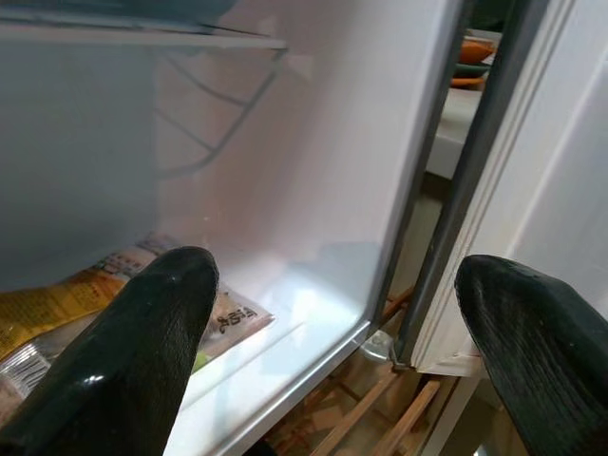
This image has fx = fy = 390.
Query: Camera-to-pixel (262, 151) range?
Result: 32.5 cm
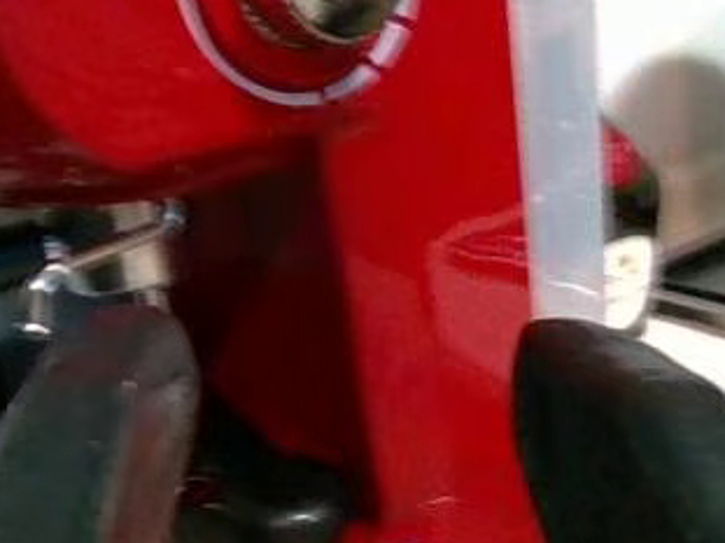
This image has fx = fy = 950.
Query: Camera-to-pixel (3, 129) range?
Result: 20.1 cm
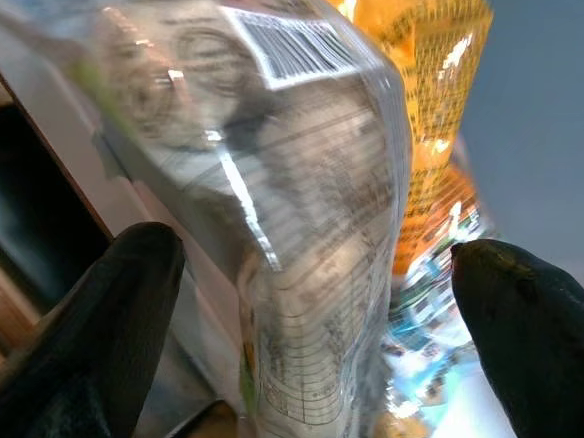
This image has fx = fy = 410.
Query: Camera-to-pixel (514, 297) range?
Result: 7.8 cm
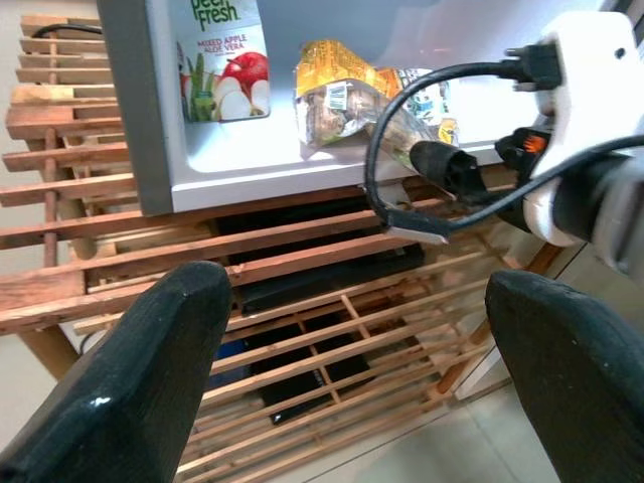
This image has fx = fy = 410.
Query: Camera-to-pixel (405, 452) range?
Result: 80.4 cm
